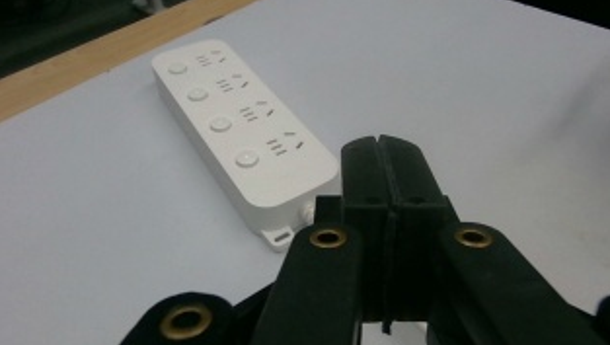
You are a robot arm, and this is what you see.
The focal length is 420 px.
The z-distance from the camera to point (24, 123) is 37.8 centimeters.
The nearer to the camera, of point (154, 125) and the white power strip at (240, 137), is the white power strip at (240, 137).
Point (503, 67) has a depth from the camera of 40.5 centimeters.
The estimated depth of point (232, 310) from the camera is 6.4 centimeters.
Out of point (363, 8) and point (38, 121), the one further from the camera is point (363, 8).
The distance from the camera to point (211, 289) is 25.7 centimeters.
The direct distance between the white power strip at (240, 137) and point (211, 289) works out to 10.7 centimeters.
